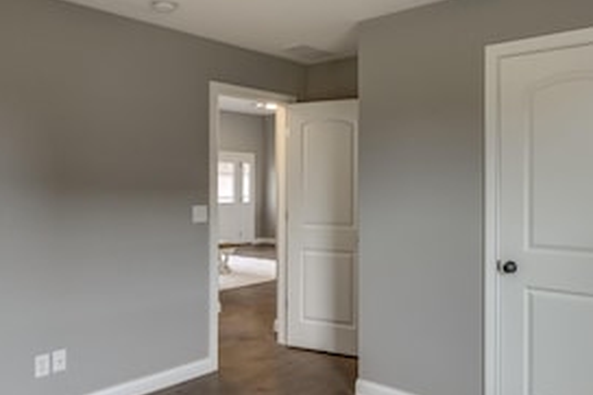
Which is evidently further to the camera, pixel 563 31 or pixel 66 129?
pixel 66 129

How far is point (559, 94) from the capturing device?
2631 millimetres

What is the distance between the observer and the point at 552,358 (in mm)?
2712

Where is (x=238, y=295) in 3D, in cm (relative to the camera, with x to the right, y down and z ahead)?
(-69, 121, 685)

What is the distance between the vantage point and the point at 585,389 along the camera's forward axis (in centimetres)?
260

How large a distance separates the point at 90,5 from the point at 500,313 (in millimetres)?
2969

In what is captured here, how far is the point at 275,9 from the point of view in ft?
10.8

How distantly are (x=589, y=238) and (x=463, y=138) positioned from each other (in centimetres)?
84

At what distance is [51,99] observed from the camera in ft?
10.5

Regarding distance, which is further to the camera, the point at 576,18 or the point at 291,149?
the point at 291,149

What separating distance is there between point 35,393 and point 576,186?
309 cm

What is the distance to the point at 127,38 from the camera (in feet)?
11.7

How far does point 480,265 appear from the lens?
294cm

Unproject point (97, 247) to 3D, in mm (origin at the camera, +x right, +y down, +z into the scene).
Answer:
(-1203, 301, 3422)

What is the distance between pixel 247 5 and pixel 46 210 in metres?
1.65

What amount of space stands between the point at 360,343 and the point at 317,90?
218 centimetres

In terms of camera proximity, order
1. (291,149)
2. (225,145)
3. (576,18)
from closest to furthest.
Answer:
(576,18)
(291,149)
(225,145)

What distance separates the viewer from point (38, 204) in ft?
10.4

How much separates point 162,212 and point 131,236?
27 centimetres

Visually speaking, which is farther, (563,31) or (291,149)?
(291,149)

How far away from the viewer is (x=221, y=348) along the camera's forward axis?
466 centimetres

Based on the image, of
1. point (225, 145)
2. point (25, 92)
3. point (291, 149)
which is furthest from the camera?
point (225, 145)

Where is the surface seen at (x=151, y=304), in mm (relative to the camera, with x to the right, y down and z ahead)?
(-946, 704, 3709)
